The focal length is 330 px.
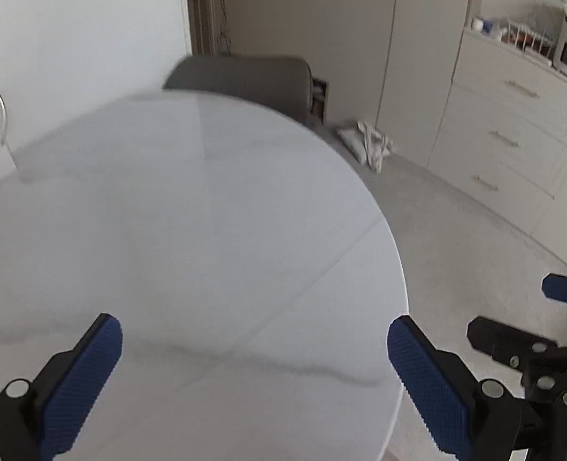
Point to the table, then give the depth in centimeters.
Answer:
(164, 258), 46.1 centimeters

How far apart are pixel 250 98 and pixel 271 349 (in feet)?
2.398

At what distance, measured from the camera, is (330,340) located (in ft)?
1.266

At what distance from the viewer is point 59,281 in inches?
16.33

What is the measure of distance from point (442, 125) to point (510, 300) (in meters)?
0.993

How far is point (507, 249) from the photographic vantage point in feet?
4.868

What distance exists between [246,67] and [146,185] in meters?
0.531

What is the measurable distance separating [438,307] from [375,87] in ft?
4.251

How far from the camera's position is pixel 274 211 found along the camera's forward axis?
0.539 metres

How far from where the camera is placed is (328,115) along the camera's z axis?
7.198ft

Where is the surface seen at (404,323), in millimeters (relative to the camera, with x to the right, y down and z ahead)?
(41, 31, 102)

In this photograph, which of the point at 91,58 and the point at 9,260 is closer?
the point at 9,260

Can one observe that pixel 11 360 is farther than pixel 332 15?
No

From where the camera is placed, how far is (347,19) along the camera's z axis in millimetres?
1642

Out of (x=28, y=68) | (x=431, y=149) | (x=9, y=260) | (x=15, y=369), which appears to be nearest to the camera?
(x=15, y=369)

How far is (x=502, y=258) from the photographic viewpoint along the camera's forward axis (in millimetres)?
1441

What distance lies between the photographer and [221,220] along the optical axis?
1.703ft

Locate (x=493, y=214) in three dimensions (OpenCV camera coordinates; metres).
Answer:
(1.252, -0.092, 1.666)
